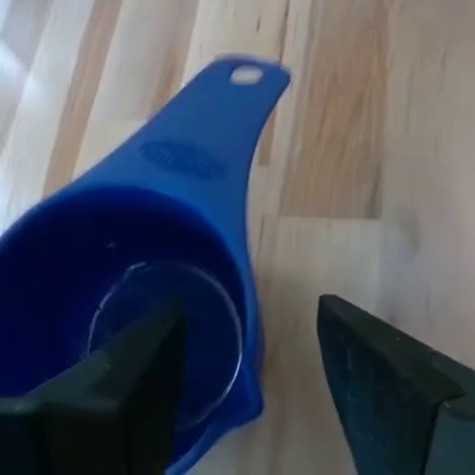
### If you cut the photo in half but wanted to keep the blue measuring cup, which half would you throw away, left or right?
right

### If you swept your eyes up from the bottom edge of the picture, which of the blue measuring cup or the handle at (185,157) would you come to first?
the blue measuring cup

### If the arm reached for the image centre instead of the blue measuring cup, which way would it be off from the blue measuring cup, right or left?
right

